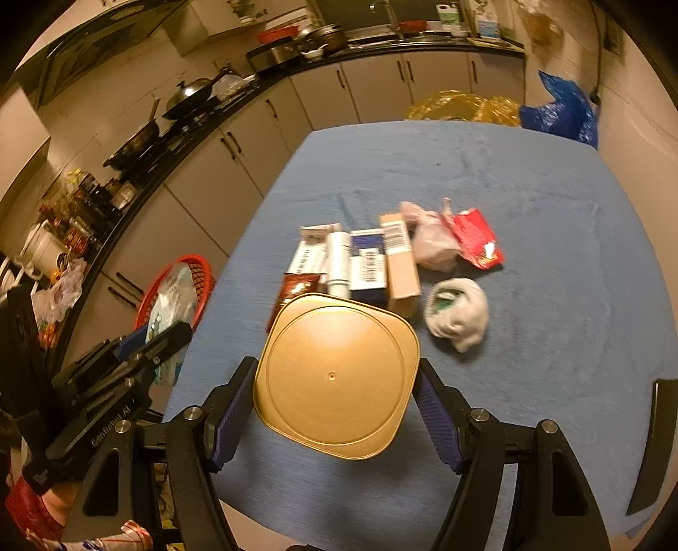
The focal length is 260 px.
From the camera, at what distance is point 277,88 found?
3.859ft

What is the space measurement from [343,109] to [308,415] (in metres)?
1.796

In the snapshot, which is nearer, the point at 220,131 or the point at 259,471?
the point at 259,471

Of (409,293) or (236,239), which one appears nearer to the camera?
(409,293)

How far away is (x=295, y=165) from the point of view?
1.553 feet

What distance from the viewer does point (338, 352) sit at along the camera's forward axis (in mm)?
105

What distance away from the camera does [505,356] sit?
0.202 m

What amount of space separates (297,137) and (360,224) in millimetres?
1474

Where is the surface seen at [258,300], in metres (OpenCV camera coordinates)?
(-0.095, 0.009, 0.323)

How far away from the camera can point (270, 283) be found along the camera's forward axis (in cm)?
33.0

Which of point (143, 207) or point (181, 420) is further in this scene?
point (143, 207)

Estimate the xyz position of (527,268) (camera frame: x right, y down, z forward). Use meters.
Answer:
(0.221, -0.028, 0.235)

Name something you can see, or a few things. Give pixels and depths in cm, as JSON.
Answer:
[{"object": "gold rounded-square tin", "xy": [335, 377], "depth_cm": 10.2}]

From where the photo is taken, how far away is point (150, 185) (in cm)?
69.6

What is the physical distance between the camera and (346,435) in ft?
0.308

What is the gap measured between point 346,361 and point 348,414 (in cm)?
2.2

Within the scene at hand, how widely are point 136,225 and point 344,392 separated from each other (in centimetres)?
93.8

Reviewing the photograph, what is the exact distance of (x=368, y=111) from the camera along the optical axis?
4.475ft
